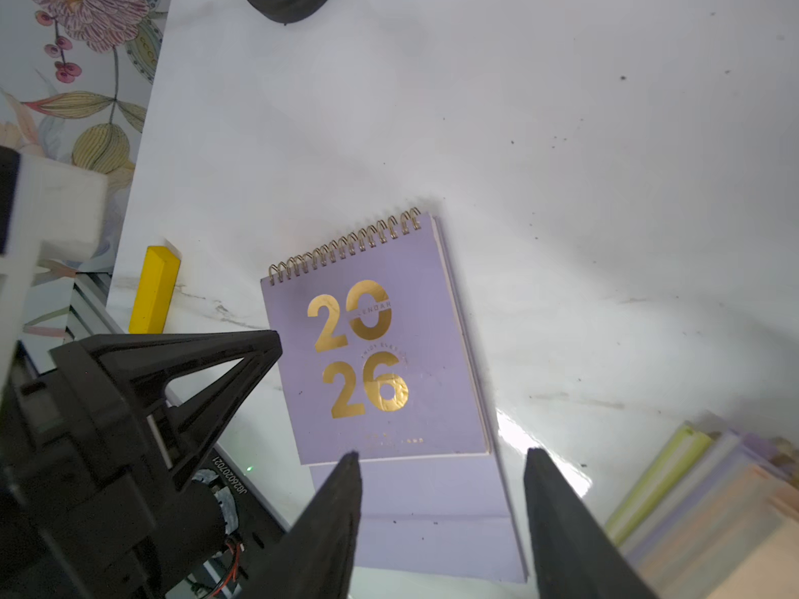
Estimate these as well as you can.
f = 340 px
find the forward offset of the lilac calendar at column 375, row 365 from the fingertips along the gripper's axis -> 114mm
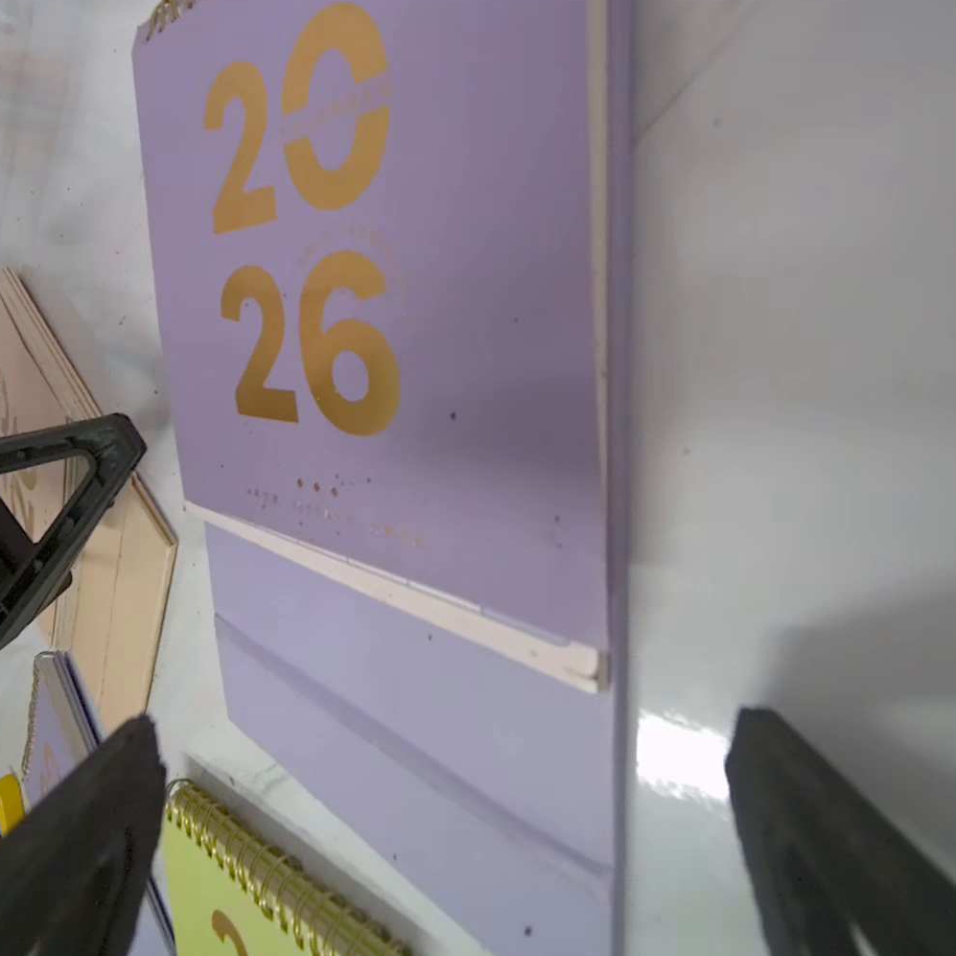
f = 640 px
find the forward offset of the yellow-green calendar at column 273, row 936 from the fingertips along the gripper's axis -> 46mm
